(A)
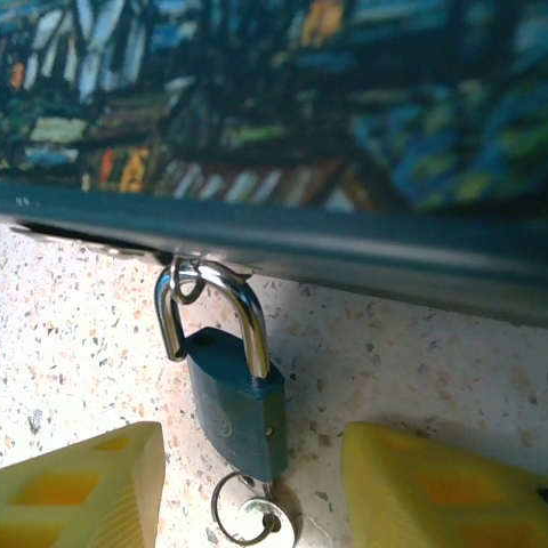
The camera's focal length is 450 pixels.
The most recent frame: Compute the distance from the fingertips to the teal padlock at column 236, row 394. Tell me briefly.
2cm from the fingertips.
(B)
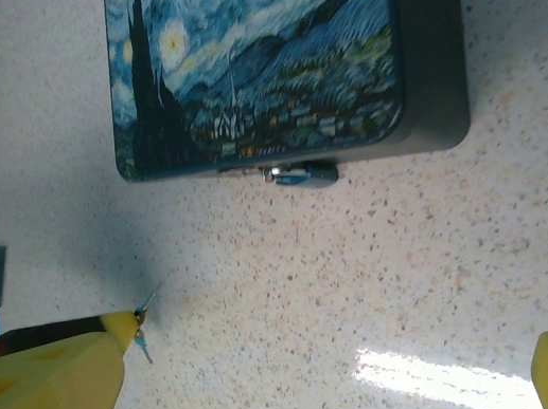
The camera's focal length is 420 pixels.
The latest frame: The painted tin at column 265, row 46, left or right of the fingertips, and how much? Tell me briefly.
About 2cm left, I think.
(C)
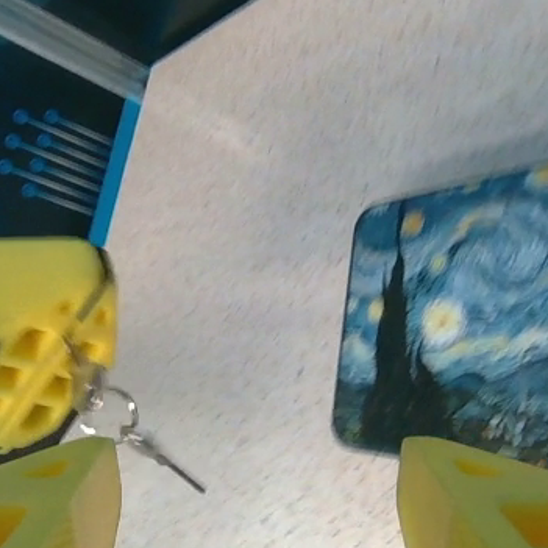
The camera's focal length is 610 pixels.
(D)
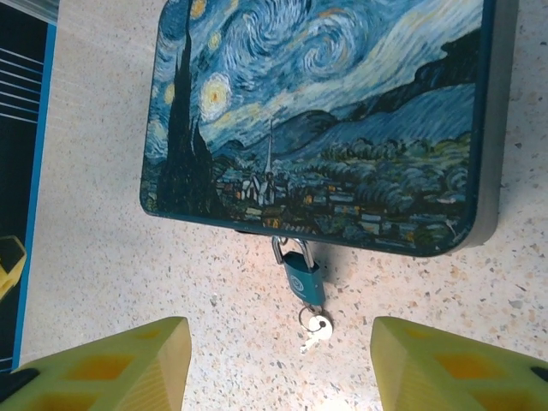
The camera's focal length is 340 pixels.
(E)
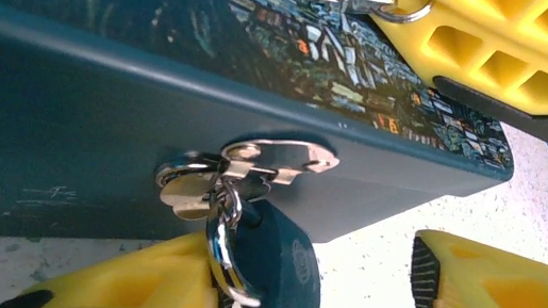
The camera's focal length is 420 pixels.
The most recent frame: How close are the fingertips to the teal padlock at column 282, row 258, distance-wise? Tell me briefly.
Estimated at 2cm.
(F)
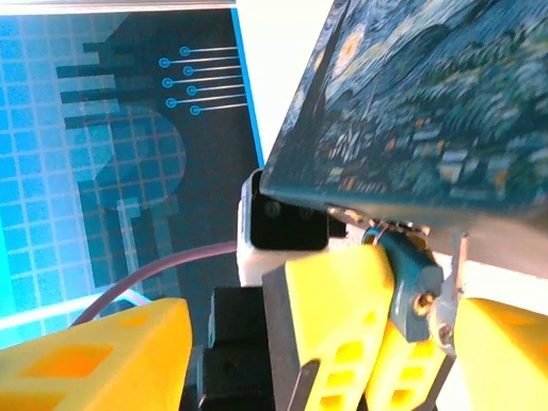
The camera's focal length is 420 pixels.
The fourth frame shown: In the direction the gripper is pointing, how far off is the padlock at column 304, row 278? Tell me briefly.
Close to 7cm.
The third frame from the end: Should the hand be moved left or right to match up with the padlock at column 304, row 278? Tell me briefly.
right
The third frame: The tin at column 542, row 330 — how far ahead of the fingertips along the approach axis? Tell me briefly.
Approx. 13cm.
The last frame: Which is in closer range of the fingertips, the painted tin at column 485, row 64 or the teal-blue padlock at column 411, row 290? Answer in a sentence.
The teal-blue padlock is nearest.
